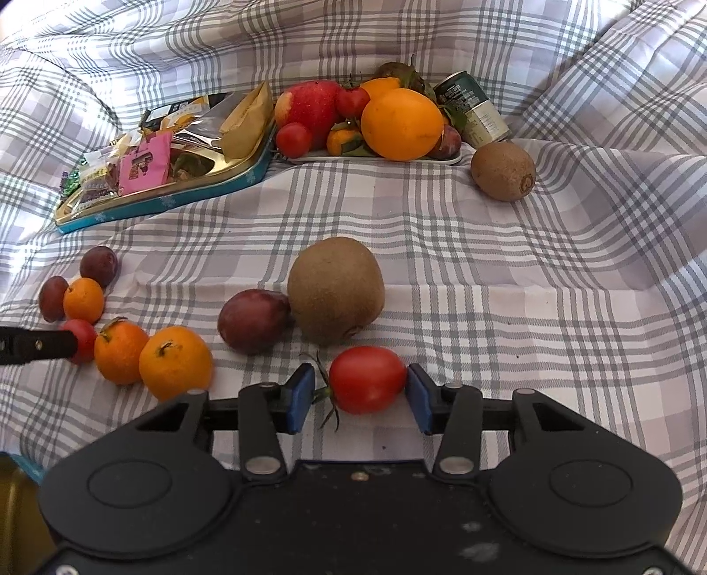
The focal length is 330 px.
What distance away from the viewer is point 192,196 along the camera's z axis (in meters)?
0.266

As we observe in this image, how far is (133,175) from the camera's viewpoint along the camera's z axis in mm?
272

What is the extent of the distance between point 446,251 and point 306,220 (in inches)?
4.46

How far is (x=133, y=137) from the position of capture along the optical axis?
12.45 inches

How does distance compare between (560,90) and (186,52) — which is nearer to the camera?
(560,90)

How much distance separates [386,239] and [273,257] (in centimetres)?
8.4

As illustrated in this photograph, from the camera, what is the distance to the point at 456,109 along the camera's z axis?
329 mm

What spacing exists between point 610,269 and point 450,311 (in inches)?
5.70

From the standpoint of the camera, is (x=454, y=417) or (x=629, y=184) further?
(x=629, y=184)

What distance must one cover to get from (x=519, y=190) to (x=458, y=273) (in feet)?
0.333

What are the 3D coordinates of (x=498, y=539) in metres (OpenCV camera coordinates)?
(0.021, 0.038, 0.037)

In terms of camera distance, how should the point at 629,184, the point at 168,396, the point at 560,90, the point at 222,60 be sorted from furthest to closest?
1. the point at 222,60
2. the point at 560,90
3. the point at 629,184
4. the point at 168,396

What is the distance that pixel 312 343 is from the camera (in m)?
0.188

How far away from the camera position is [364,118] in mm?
265

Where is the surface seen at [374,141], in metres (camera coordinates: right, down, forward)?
(0.011, -0.130, 0.270)

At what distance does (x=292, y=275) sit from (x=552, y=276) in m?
0.177

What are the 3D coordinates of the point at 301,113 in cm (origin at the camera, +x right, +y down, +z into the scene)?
(-5.8, -16.7, 27.8)

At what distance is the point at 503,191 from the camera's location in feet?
0.820

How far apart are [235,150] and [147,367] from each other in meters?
0.213

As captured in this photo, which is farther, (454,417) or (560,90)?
(560,90)

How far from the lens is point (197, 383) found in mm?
157

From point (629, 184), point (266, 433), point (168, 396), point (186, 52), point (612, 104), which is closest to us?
point (266, 433)

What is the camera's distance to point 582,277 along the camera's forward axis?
0.207 m
